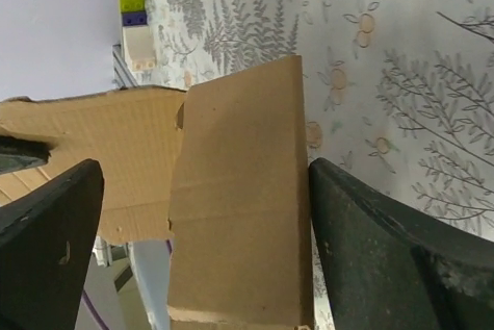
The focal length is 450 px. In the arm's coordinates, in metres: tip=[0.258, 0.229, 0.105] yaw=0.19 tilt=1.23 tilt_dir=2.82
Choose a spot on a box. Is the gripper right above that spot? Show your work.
Box: pixel (198, 150)
Going straight down, the gripper lands at: (234, 157)
Gap right in the image ≈ -0.015 m
Gap up in the image ≈ -0.002 m
Image right, in the arm's axes = (cos(yaw), sin(yaw)) = (cos(0.19), sin(0.19)) = (0.982, 0.189)
Image up, in the arm's axes = (-sin(yaw), cos(yaw)) = (-0.189, 0.982)
Move = gap right * image right + gap up * image up = -0.015 * (0.982, 0.189) + (-0.002) * (-0.189, 0.982) = (-0.014, -0.005) m
Goal = tip + move = (0.258, 0.229) + (-0.014, -0.005) = (0.244, 0.224) m
Distance to move = sqrt((-0.014)^2 + (-0.005)^2) = 0.015 m
Lined up (within 0.02 m)? 0.015 < 0.02, so yes
